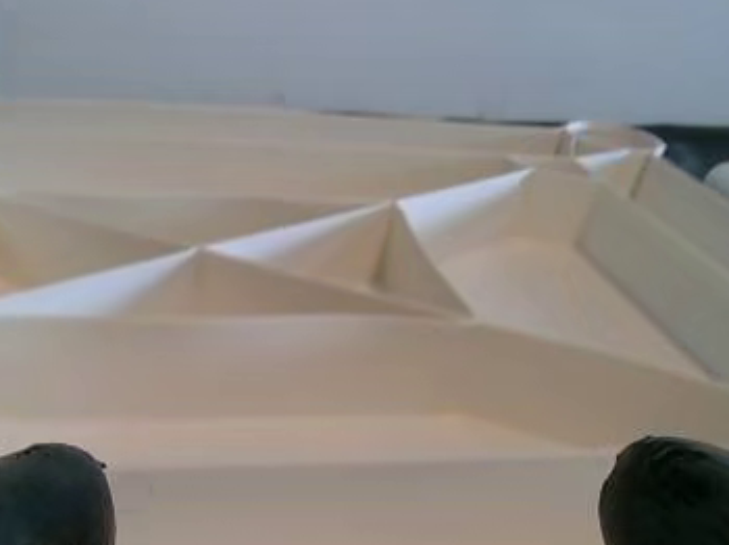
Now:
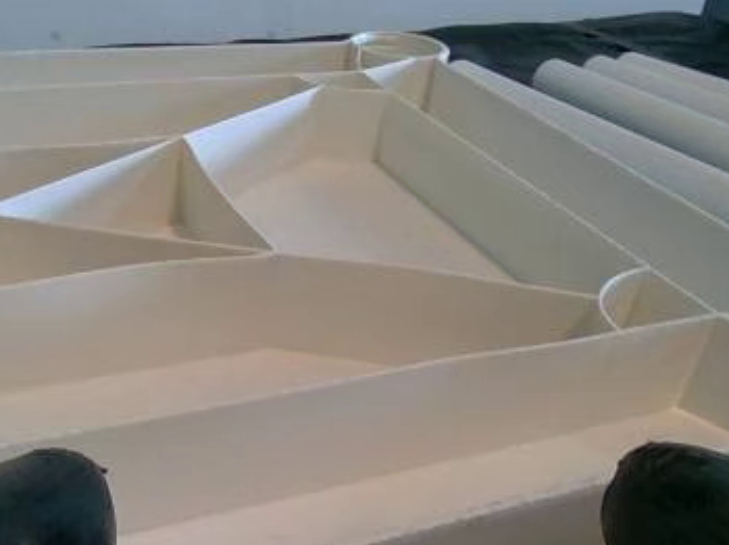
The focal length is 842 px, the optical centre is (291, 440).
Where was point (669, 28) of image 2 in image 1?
out of view
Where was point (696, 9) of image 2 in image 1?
out of view
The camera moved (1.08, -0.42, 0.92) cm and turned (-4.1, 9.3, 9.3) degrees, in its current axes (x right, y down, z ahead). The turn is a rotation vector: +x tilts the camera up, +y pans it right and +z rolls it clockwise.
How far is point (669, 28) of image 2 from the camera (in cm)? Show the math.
Match in image 1: out of view, so can't triangulate
Estimated depth: about 74.4 cm
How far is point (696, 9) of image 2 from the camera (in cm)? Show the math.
Match in image 1: out of view, so can't triangulate
Estimated depth: about 82.6 cm
